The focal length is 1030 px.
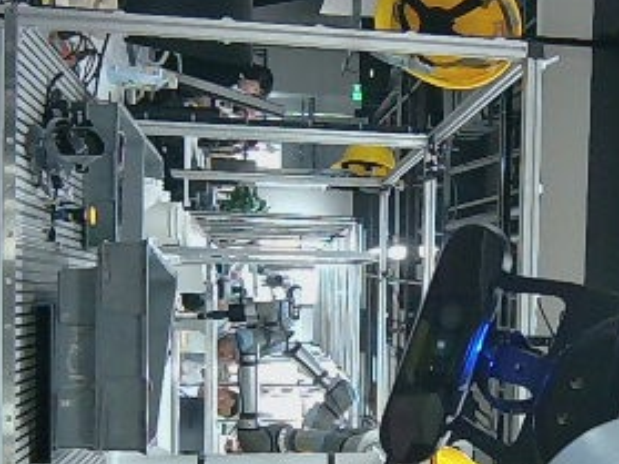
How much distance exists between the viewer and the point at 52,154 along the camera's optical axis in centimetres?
201.3

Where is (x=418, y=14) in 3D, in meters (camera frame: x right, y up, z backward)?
(0.207, 0.408, -1.983)

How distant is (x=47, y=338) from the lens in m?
1.958

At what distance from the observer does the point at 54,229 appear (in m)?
2.060

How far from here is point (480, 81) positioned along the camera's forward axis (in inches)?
78.06

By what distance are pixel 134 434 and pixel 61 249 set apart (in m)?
0.399

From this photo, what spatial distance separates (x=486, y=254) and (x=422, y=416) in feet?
0.197

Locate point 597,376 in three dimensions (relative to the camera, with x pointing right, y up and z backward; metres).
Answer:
(0.085, -0.042, -0.295)

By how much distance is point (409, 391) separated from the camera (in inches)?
13.70

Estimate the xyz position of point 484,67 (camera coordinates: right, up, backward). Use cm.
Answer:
(33.6, 31.4, -199.1)

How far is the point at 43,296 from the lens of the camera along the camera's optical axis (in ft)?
6.433

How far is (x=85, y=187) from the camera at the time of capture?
226.4 centimetres

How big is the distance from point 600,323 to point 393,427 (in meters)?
0.085

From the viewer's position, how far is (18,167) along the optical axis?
1876 mm

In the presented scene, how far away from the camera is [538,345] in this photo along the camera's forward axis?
0.348 metres
